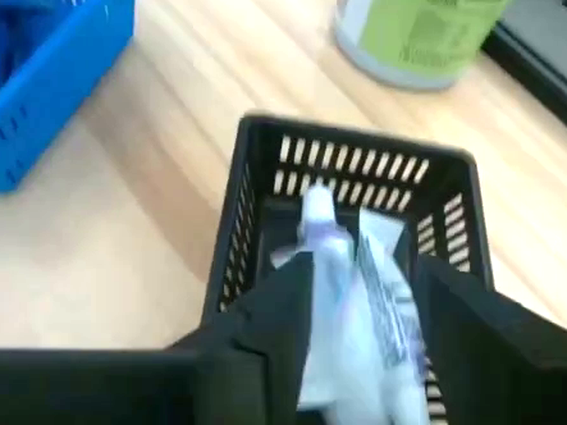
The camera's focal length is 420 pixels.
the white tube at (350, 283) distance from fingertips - 81 mm.
